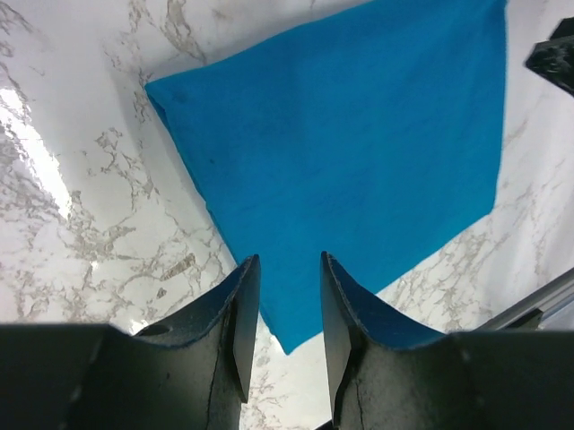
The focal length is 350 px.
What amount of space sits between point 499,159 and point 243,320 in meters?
0.28

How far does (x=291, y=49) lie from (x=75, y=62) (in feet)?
0.33

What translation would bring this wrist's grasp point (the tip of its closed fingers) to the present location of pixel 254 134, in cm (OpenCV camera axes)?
(-1.8, -6.1, 3.5)

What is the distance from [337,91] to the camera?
197mm

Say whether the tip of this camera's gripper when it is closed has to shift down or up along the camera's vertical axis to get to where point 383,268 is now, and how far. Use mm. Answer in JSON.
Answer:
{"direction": "down", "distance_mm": 23}

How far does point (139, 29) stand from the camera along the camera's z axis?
0.16 metres

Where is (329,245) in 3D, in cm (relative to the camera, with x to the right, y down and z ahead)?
(2.6, 2.0, 24.4)

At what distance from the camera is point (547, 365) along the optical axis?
3.2cm

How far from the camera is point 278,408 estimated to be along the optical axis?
35.7 centimetres

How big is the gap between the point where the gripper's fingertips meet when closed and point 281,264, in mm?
83

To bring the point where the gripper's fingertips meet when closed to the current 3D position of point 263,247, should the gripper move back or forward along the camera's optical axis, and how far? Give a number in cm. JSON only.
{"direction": "forward", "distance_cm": 7.0}

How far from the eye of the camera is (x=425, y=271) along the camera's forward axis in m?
0.36

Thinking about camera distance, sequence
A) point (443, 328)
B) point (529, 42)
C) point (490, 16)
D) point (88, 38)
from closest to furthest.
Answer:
point (88, 38) → point (490, 16) → point (529, 42) → point (443, 328)

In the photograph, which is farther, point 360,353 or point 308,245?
point 308,245

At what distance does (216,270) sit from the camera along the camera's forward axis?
0.24 meters

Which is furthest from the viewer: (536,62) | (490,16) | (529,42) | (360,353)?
(529,42)

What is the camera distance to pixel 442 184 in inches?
10.69

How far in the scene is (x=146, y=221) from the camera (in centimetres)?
20.2

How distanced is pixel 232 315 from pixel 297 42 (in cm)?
14.7

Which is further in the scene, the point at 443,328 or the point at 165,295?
the point at 443,328

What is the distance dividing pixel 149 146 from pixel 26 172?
2.22 inches

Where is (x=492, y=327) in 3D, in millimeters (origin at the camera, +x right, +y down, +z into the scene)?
(296, 164, 513)

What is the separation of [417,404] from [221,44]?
18.1 cm

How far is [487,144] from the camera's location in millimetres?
274

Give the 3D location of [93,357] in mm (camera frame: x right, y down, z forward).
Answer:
(-18, 13, 32)

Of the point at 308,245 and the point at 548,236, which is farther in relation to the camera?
the point at 548,236

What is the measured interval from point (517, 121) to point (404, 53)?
178 millimetres
